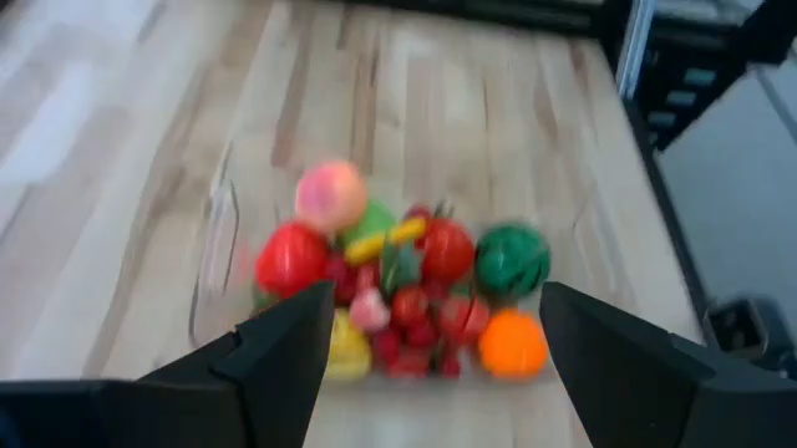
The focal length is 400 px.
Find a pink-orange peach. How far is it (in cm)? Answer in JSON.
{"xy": [330, 188], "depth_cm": 28.0}
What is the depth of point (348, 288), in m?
0.29
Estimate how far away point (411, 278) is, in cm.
28.1
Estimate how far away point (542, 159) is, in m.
0.44
